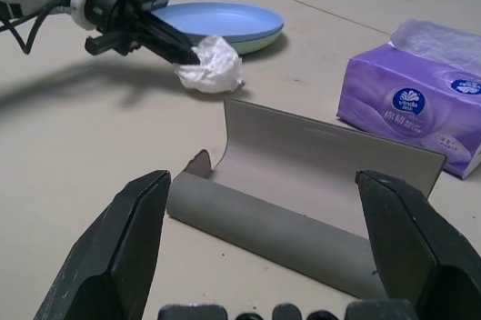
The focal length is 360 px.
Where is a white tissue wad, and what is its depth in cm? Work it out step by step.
Location: (217, 75)
Opposite edges: (192, 88), (235, 50)
Span in pixels = sqrt((235 - 192)^2 + (88 - 50)^2) = 57 px
Real span: about 5.9 cm
Depth = focal length * real span / span in pixels = 360 * 5.9 / 57 = 37.3 cm
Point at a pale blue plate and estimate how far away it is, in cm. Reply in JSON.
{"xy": [240, 23], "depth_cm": 56.9}
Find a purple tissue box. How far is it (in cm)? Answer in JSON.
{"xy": [404, 97], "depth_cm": 29.3}
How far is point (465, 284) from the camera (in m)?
0.072
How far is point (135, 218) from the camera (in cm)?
9.4
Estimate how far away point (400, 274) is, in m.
0.091
